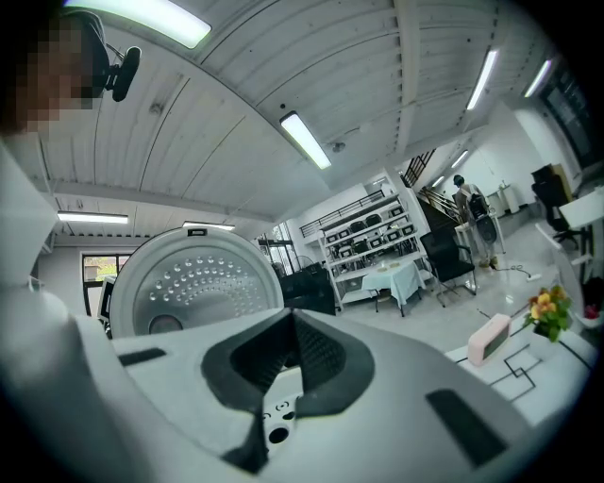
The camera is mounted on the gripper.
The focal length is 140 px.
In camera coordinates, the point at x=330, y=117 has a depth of 1.6 m.
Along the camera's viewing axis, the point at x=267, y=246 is 4.6 m out.
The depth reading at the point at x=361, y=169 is 3.0 m.
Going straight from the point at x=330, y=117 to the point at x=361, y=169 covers 1.8 m.
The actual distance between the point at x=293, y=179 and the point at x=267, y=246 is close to 2.5 m.
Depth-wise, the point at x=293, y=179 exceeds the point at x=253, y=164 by 0.7 m.
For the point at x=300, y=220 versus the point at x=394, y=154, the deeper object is the point at x=300, y=220.
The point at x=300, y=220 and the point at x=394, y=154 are 4.0 m apart.
